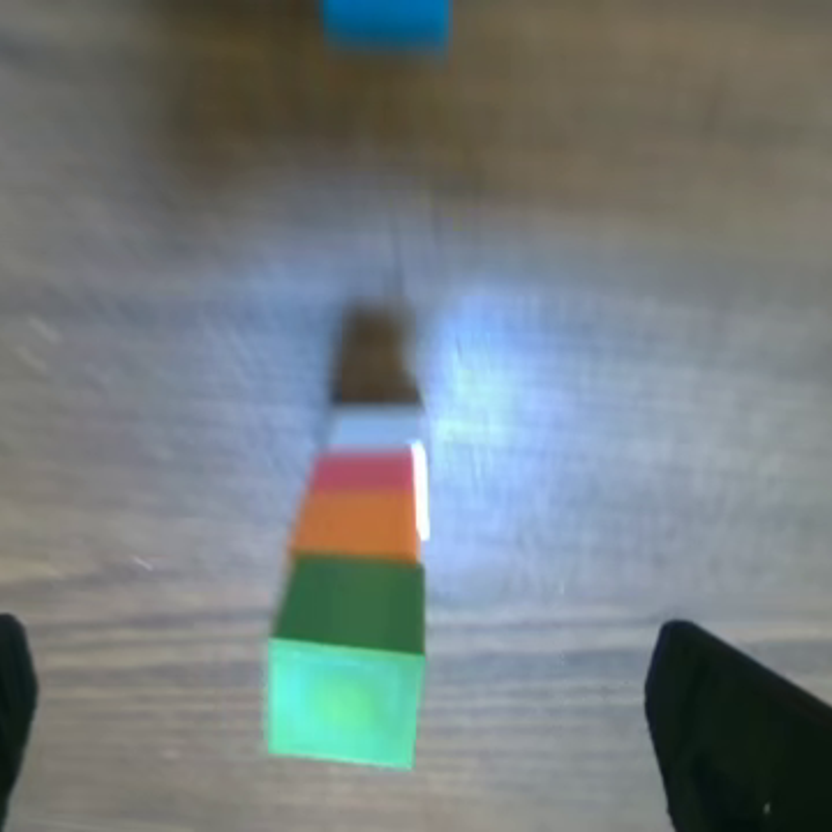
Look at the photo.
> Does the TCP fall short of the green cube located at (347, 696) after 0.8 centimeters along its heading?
Yes.
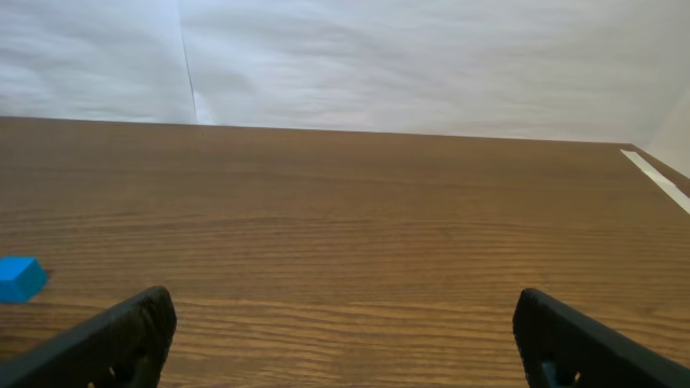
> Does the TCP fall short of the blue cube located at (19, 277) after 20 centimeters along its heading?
No.
